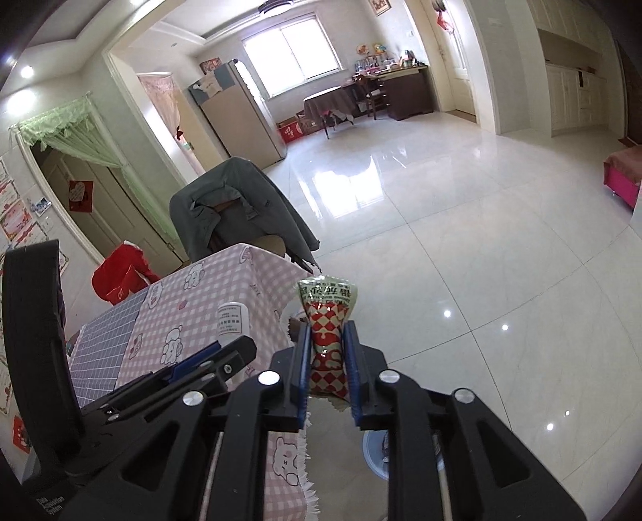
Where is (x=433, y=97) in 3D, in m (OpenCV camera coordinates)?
(1.583, -2.462, 2.668)

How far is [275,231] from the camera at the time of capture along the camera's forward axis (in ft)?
3.578

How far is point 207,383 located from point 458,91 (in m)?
3.840

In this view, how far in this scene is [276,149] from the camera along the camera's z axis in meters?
3.307

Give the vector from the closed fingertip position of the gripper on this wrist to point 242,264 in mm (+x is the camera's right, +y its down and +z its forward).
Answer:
(-152, -44, 313)

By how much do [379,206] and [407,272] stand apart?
658 mm

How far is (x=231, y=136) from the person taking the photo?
303.4cm

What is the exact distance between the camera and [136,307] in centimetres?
53.3

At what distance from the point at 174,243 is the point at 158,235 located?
0.198 meters

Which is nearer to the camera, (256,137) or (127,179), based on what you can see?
(127,179)

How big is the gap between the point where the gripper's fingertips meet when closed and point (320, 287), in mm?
27

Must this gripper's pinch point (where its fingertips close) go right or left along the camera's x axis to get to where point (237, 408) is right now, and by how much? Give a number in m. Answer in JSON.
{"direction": "left", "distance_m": 0.026}

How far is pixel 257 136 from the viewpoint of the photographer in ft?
10.240

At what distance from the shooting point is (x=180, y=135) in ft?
6.467

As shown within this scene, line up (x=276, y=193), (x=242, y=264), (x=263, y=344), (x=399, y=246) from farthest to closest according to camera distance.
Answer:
1. (x=399, y=246)
2. (x=276, y=193)
3. (x=242, y=264)
4. (x=263, y=344)

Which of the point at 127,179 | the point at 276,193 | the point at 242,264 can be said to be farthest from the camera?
the point at 127,179

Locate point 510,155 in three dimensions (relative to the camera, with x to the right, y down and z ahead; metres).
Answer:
(1.630, -0.985, 1.510)

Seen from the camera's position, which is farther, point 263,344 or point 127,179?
point 127,179

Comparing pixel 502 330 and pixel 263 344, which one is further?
pixel 502 330

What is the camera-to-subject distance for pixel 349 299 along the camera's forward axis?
0.431 feet

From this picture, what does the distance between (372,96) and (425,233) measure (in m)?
2.991

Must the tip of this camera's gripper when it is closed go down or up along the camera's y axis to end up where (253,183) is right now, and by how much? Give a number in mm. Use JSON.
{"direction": "up", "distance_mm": 388}

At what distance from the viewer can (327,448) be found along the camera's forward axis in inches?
30.05

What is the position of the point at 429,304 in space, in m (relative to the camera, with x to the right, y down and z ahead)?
(0.472, 0.162, 1.024)

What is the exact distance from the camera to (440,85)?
7.972 feet

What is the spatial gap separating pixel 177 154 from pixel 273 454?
249.8 centimetres

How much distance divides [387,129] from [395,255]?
2323 millimetres
